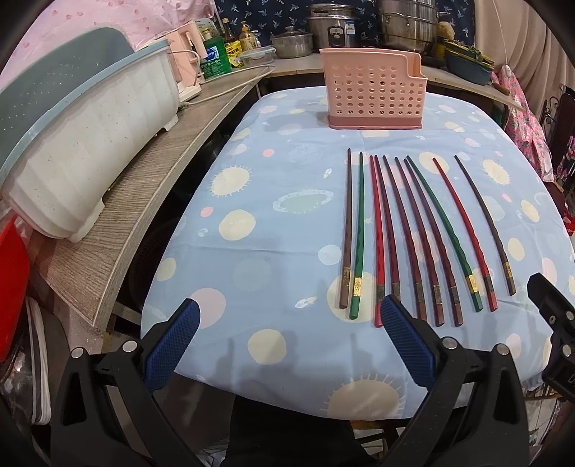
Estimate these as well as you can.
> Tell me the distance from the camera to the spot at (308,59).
Looks like 685 millimetres.
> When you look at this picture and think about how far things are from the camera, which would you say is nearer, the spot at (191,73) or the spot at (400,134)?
That would be the spot at (400,134).
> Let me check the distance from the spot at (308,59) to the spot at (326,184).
I get 754 millimetres.
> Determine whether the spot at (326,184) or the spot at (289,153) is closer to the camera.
The spot at (326,184), I think.
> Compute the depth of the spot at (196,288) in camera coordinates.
I'd say 225 millimetres.
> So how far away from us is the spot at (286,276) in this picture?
Approximately 218 millimetres.
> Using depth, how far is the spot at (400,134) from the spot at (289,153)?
201 millimetres or so.
